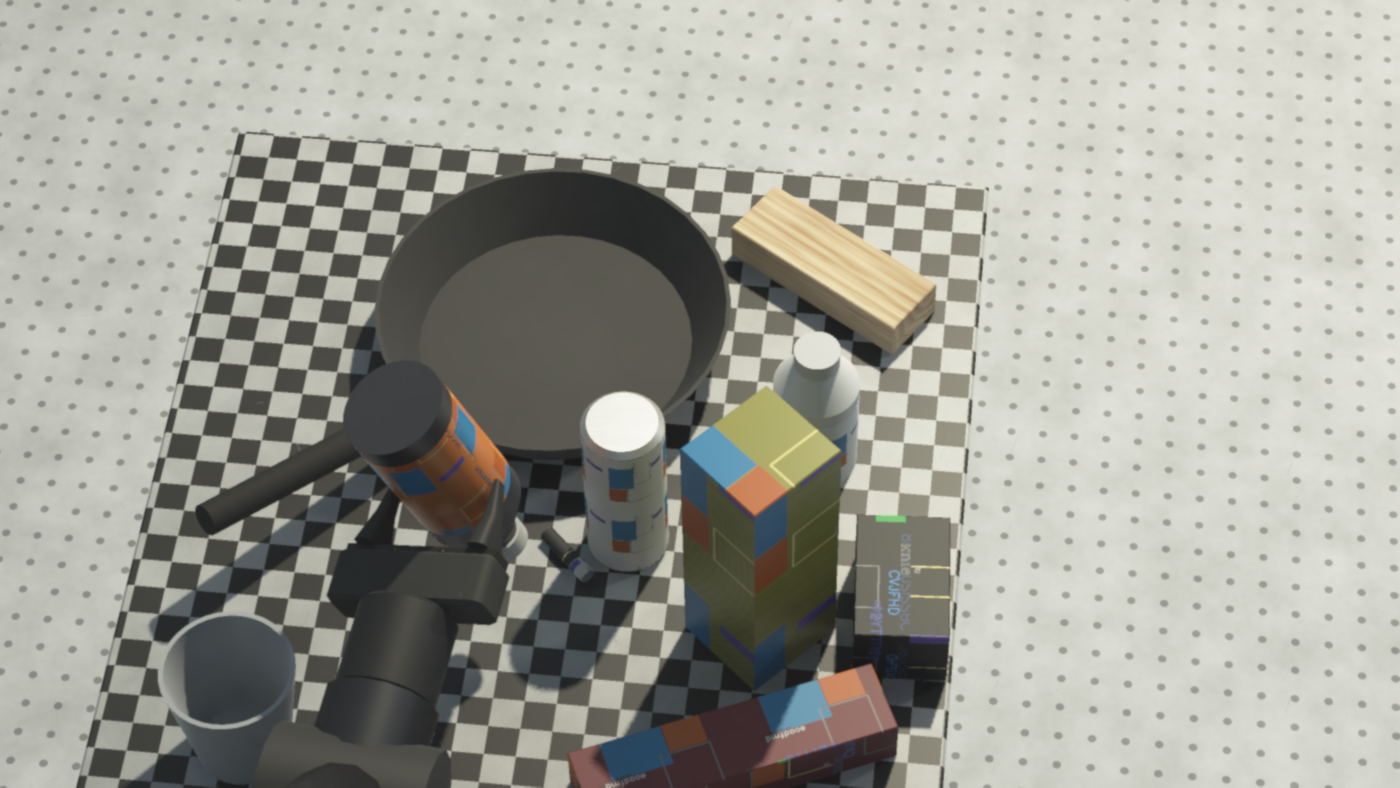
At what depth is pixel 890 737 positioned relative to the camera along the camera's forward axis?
6.907ft

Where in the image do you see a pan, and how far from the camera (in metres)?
(534, 315), 2.331 metres

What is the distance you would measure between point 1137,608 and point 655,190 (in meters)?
0.76

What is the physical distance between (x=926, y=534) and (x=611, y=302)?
30.9 centimetres

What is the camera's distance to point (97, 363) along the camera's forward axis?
3123 mm

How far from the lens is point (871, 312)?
2295mm

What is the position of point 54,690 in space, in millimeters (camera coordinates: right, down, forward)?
(-554, 255, 2917)

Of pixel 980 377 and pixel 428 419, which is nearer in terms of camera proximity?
pixel 428 419

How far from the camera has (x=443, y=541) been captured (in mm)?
2079

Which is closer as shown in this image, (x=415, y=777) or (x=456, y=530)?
(x=415, y=777)

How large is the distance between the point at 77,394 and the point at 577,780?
1160 mm

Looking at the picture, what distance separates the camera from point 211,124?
10.801 feet

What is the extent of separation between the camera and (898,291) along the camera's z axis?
230.6 centimetres

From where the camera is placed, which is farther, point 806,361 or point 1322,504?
point 1322,504

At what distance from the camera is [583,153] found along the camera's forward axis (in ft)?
10.71

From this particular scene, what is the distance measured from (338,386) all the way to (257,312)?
0.287 feet

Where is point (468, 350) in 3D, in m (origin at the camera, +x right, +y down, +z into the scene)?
(-0.158, -0.030, 2.314)

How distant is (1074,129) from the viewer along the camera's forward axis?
3274 mm

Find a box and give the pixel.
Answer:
(753,741)
